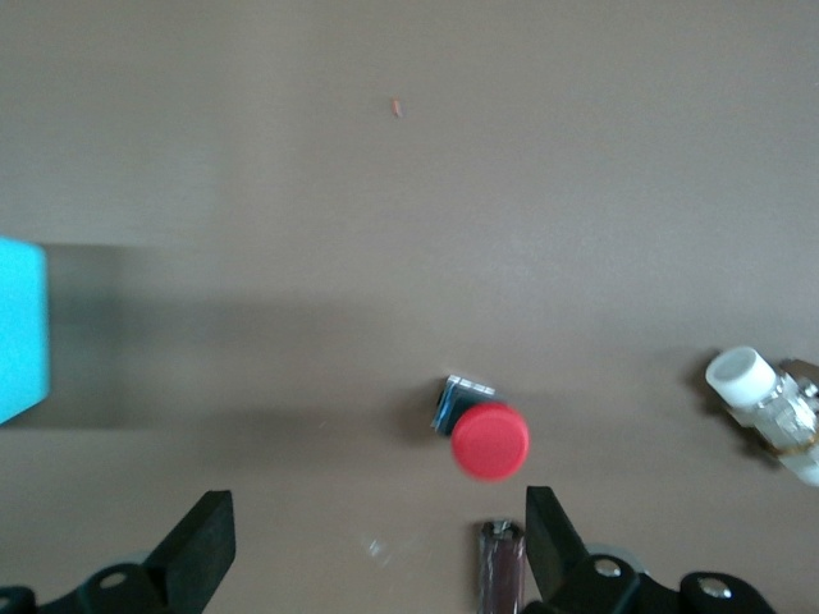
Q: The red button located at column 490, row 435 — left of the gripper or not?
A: no
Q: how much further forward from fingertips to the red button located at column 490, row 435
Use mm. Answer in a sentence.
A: The gripper's remaining advance to be level with the red button located at column 490, row 435 is 73 millimetres.
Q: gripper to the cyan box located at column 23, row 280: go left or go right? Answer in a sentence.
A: In the photo, the cyan box located at column 23, row 280 is found to the left of the gripper.
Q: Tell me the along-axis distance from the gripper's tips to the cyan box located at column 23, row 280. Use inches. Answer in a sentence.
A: The forward distance from the fingertips along the tool axis to the cyan box located at column 23, row 280 is 4.2 inches.
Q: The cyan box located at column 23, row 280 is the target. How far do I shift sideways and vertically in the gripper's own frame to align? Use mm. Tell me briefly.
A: Shift 200 millimetres to the left and 70 millimetres up.
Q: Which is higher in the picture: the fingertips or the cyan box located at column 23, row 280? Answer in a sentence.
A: The cyan box located at column 23, row 280 is higher in the picture.
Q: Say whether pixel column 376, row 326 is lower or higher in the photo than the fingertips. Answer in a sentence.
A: Pixel column 376, row 326 is higher in the photo.
